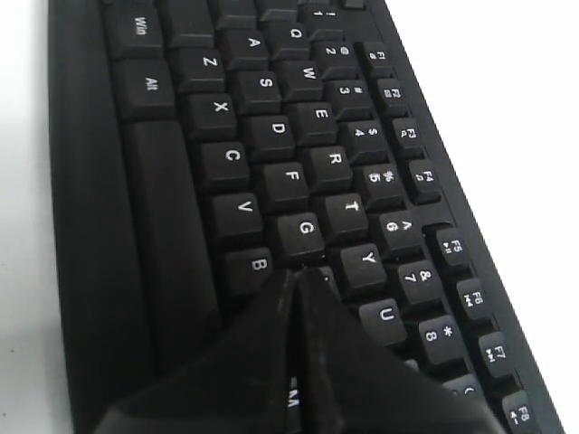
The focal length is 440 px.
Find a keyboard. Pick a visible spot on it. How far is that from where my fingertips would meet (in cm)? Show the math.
Where the fingertips would meet: pixel (294, 323), depth ≈ 12.0 cm
Keyboard: pixel (238, 140), depth ≈ 15.2 cm
Ahead = object depth - fingertip depth = 15.2 - 12.0 = 3.2 cm
Right of the fingertips ≈ -1.9 cm
Down from the fingertips ≈ -5.3 cm
Straight-line distance = √(ahead² + right² + down²) = √(3.2² + (-1.9)² + (-5.3)²) = 6.5 cm
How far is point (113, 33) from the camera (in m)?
0.151
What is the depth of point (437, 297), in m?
0.150
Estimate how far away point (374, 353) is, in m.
0.074
